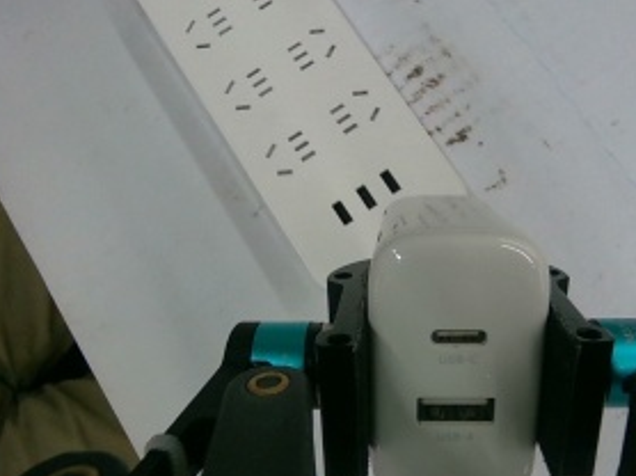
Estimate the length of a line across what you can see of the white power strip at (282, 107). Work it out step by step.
Actual span ≈ 8.5 cm
Edge pixels: (228, 144), (367, 51)
Span in the image = √((367 - 228)² + (144 - 51)²) = 167 px
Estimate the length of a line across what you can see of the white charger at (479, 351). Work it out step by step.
Actual span ≈ 2.9 cm
Edge pixels: (374, 351), (541, 351)
Span in the image = 541 - 374 = 167 px
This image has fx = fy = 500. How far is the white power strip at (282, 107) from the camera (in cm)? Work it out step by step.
Distance = focal length × actual span / span in the image = 500 × 8.5 / 167 = 25.4 cm
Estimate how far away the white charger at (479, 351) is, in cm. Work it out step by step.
Distance = focal length × actual span / span in the image = 500 × 2.9 / 167 = 8.7 cm
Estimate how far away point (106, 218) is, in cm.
28.0
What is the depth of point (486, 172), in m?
0.27
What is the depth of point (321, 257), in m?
0.24
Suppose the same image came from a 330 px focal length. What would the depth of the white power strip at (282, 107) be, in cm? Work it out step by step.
Distance = focal length × actual span / span in the image = 330 × 8.5 / 167 = 16.8 cm
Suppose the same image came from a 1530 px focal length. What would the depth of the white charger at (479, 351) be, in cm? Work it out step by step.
Distance = focal length × actual span / span in the image = 1530 × 2.9 / 167 = 26.6 cm
